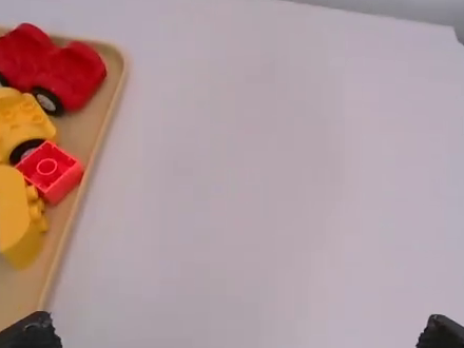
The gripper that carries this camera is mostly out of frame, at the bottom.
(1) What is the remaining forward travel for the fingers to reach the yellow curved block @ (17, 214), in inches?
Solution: 5.9 inches
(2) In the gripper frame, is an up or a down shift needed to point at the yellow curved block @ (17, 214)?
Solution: Down
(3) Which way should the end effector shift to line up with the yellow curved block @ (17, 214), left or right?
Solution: Left
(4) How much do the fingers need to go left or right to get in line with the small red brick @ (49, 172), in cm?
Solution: Left: 13.2 centimetres
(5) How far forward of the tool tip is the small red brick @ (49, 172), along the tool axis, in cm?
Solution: 19.4 centimetres
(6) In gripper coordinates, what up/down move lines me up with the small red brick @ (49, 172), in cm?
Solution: Down: 4.4 centimetres
